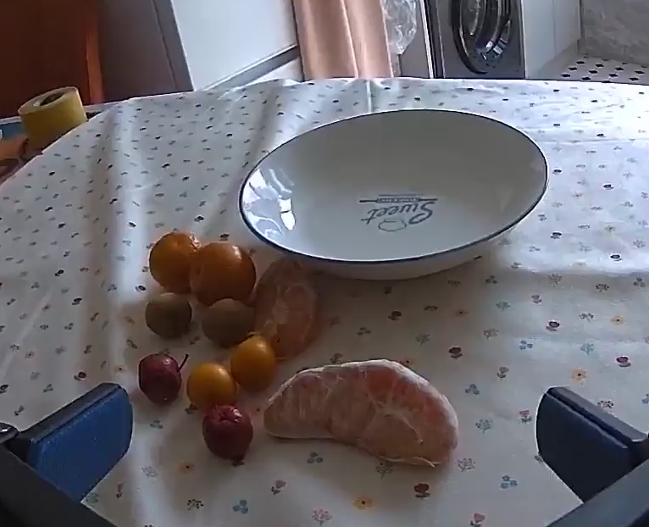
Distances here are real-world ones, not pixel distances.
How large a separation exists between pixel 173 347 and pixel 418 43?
1.568 m

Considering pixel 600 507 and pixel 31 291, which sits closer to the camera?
pixel 600 507

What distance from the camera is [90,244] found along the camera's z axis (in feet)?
1.591

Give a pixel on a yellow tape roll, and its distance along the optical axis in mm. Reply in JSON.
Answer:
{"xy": [51, 113], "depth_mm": 697}

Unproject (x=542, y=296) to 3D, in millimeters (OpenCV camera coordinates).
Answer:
(126, 20, 350)

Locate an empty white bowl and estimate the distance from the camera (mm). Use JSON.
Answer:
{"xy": [392, 191], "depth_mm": 464}

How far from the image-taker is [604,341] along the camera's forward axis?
313 mm

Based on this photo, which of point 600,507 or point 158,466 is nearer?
point 600,507

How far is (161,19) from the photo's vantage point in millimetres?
1165

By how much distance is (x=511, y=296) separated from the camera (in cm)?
35.7

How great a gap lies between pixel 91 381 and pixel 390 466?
0.612ft

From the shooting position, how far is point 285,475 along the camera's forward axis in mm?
281

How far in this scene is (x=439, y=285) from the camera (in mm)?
378

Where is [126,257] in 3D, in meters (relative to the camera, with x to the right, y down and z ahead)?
(-0.144, -0.004, 0.446)

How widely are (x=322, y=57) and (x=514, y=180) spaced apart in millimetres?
1123

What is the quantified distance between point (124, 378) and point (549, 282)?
0.252m

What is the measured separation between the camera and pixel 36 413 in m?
0.338

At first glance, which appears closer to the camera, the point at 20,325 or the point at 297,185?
the point at 20,325

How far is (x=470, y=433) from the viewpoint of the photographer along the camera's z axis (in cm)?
28.4
